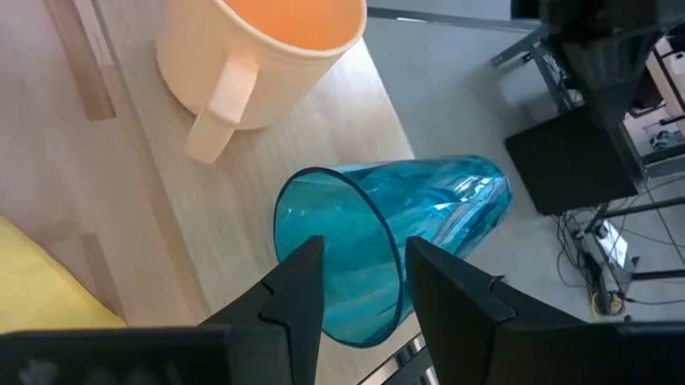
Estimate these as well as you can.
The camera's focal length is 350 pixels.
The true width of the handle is 0.013 m.
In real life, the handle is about 0.050 m long.
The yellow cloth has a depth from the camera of 0.240 m.
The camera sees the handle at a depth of 0.131 m.
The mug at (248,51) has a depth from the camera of 0.137 m.
